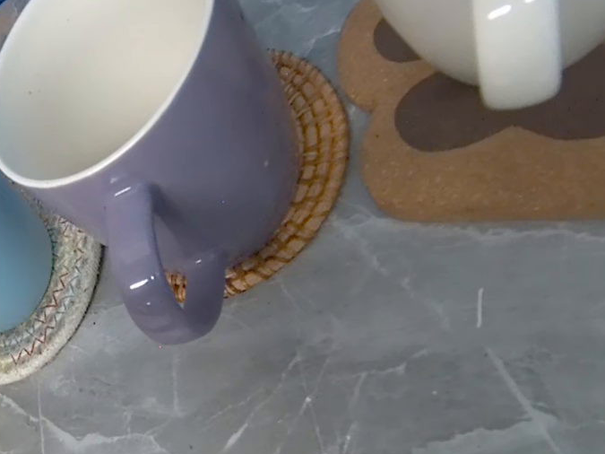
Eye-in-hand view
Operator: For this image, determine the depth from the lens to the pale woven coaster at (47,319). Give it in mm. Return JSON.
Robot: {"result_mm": 254}
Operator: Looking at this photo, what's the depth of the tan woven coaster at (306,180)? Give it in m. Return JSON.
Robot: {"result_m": 0.241}
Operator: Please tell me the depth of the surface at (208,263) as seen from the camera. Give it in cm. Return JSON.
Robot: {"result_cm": 20.4}
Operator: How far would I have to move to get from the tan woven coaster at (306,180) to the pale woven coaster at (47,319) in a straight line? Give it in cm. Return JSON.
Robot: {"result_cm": 12.6}
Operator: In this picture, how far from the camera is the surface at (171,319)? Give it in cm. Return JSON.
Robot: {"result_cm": 16.3}
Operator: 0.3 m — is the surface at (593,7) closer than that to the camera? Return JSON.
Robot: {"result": true}
